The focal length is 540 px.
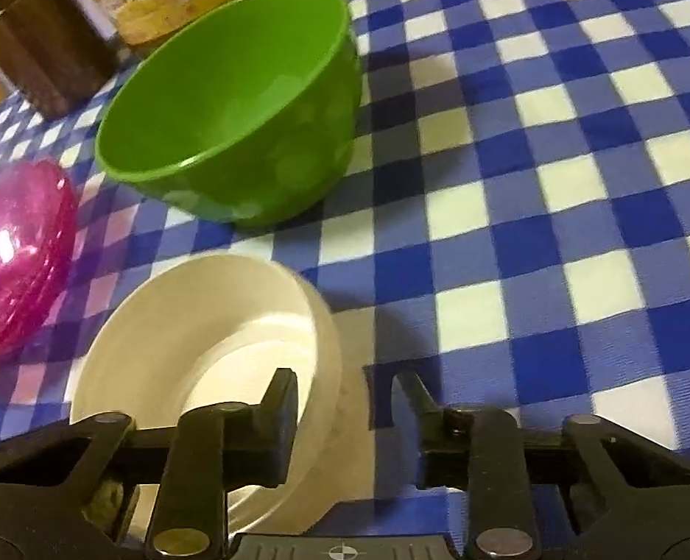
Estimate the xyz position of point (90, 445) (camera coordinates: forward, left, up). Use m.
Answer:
(0.081, 0.042, -0.028)

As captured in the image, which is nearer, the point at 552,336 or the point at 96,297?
the point at 552,336

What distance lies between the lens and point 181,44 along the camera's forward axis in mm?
302

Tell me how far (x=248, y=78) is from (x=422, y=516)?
0.864 ft

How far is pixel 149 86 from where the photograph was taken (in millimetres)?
298

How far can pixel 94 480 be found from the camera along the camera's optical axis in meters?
0.070

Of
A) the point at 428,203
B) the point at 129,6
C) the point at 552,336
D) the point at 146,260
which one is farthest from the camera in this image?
the point at 129,6

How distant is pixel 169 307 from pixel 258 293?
3.5 centimetres

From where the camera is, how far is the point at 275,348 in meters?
0.205

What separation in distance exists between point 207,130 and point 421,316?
183 millimetres

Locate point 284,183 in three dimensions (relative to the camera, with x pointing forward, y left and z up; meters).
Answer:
(0.248, 0.028, 0.044)

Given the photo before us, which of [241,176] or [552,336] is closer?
[552,336]

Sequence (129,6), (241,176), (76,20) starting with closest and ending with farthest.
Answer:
(241,176) < (129,6) < (76,20)

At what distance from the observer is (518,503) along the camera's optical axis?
0.067 metres

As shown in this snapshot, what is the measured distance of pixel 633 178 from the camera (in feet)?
0.710

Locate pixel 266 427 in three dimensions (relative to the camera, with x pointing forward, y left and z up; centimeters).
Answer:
(9.9, 1.4, -2.7)

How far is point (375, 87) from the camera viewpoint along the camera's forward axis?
1.047ft

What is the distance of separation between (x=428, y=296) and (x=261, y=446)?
0.145 metres

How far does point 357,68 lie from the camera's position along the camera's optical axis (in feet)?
0.804

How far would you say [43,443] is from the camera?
0.079 metres

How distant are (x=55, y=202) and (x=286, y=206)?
16.3 centimetres

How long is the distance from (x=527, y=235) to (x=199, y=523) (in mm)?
193

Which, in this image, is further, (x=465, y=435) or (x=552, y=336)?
(x=552, y=336)
